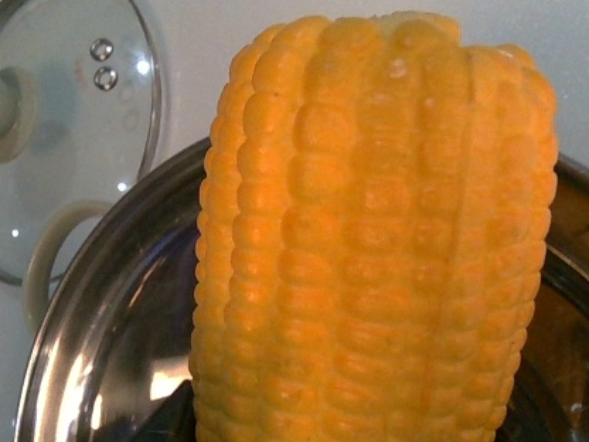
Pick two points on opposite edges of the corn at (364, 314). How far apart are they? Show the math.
Real size ~ 4.7 cm
Endpoints: (198, 304), (527, 324)
Apparent size = sqrt((527 - 198)**2 + (324 - 304)**2) = 330 px
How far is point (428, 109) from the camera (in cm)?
6.9
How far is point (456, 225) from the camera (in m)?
0.071
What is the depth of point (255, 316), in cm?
7.7
